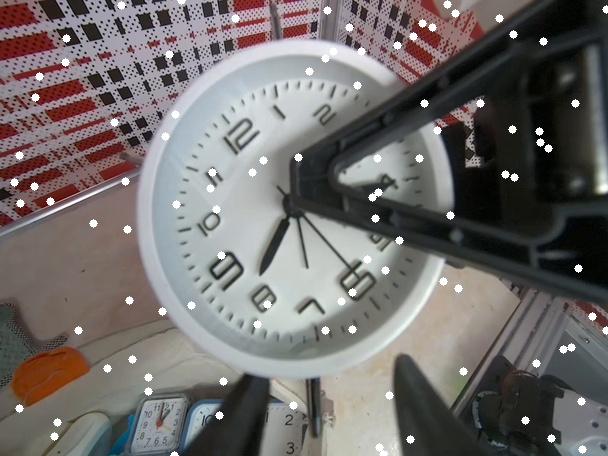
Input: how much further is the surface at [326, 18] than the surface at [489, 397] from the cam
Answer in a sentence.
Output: Along the optical axis, the surface at [326, 18] is offset behind the surface at [489, 397] by 262 millimetres.
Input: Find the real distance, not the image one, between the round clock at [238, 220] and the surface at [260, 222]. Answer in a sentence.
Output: Taking depth into account, the round clock at [238, 220] and the surface at [260, 222] are 8 millimetres apart.
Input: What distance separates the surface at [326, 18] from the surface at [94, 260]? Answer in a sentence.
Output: Going straight from the surface at [326, 18] to the surface at [94, 260] covers 708 millimetres.
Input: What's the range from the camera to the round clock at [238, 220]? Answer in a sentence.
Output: The camera is separated from the round clock at [238, 220] by 96 millimetres.
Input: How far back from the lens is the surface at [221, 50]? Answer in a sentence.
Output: The distance between the lens and the surface at [221, 50] is 569 millimetres.
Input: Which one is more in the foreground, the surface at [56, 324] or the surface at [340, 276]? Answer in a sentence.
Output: Checking the surface at [56, 324] against the surface at [340, 276], the one with less depth is the surface at [340, 276].
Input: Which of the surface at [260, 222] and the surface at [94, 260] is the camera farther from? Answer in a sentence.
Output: From the camera's viewpoint, the farther of the surface at [260, 222] and the surface at [94, 260] is the surface at [94, 260].
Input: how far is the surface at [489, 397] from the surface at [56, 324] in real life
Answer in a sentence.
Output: Going straight from the surface at [56, 324] to the surface at [489, 397] covers 693 millimetres.
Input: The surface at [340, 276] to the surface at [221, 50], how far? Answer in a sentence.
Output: The distance of the surface at [340, 276] from the surface at [221, 50] is about 638 millimetres.
